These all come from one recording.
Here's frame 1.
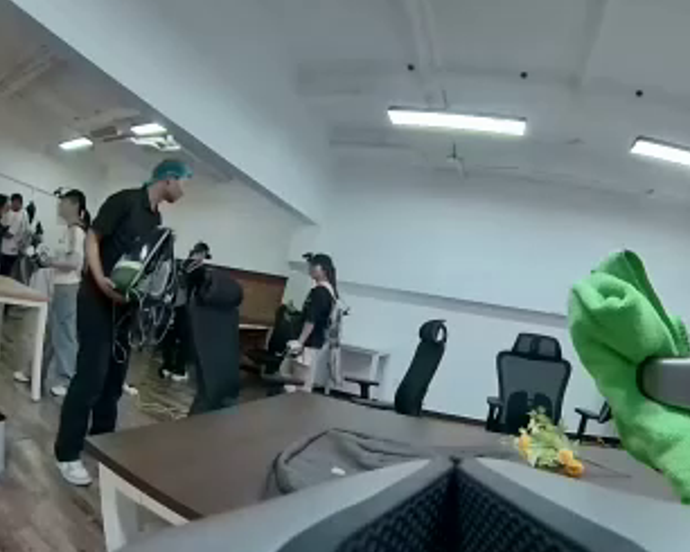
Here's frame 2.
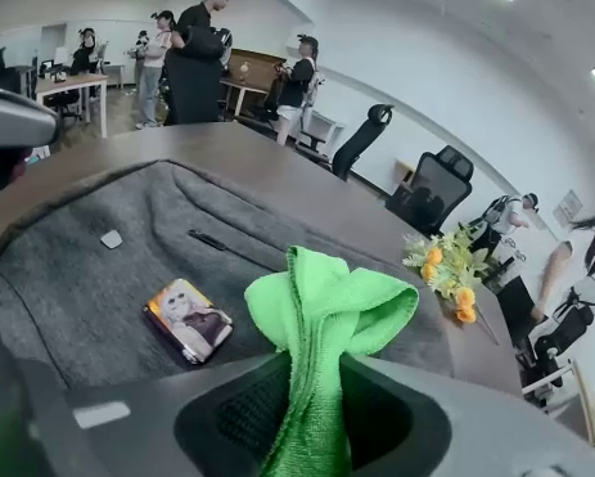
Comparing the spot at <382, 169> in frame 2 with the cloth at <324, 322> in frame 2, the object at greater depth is the spot at <382, 169> in frame 2.
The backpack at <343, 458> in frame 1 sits 0.61 metres from the camera.
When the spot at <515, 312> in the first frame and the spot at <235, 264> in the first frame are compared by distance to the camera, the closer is the spot at <515, 312> in the first frame.
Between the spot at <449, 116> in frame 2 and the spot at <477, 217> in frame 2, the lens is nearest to the spot at <449, 116> in frame 2.
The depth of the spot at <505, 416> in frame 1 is 1.88 metres.
